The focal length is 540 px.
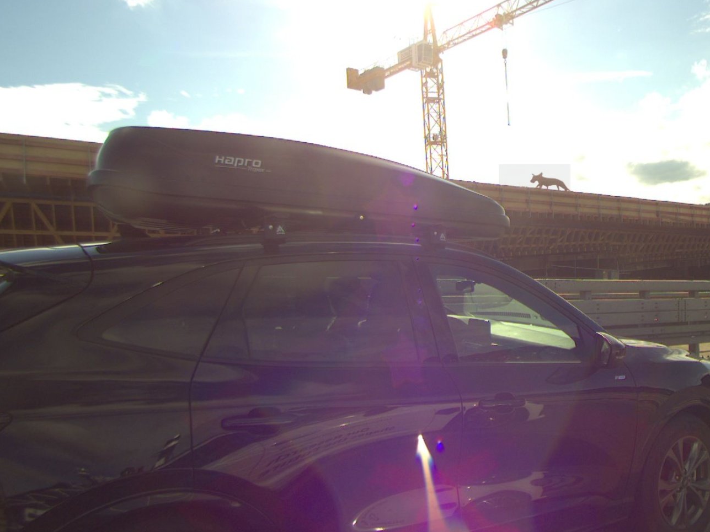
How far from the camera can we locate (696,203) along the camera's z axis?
34.1 meters

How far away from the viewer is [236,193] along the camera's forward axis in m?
2.29

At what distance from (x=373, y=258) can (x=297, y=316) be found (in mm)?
953

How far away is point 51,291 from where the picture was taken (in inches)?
70.5

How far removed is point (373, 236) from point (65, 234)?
116 cm

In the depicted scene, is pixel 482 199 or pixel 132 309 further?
pixel 482 199

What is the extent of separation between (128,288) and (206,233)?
0.33 m

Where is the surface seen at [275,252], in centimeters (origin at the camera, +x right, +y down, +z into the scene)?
(-30, -5, 217)

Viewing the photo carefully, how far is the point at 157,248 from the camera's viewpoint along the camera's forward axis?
6.65 ft

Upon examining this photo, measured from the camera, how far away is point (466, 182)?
1030 inches

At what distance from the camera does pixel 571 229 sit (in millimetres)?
34532

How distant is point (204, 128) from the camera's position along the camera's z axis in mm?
2284

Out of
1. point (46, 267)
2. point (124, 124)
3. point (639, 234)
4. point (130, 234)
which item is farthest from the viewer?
point (639, 234)

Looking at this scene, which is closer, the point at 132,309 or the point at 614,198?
the point at 132,309

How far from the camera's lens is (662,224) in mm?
34266

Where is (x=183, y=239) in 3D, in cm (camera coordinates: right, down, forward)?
(-61, -9, 206)

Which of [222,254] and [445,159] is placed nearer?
[222,254]

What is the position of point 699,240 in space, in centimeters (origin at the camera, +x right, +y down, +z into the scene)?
(2701, -192, 3992)

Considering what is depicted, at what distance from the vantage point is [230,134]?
2302 millimetres

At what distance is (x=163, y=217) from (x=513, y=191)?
88.2ft

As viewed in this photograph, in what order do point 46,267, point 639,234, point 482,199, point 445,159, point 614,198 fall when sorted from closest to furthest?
point 46,267 → point 482,199 → point 614,198 → point 639,234 → point 445,159

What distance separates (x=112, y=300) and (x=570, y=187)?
3051cm

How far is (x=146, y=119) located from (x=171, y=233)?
49cm
